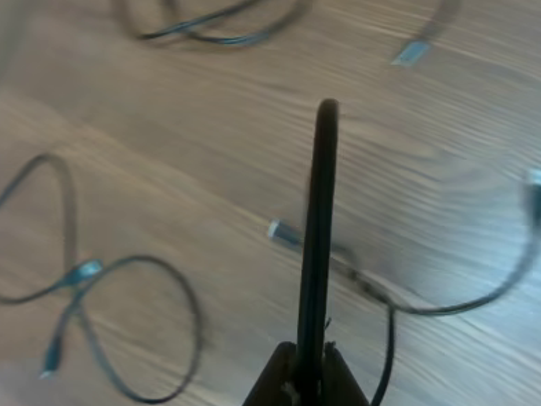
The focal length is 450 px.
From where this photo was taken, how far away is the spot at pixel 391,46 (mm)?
404 mm
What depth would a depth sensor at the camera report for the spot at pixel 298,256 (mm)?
408 mm
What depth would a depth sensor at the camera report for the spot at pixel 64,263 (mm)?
482 mm
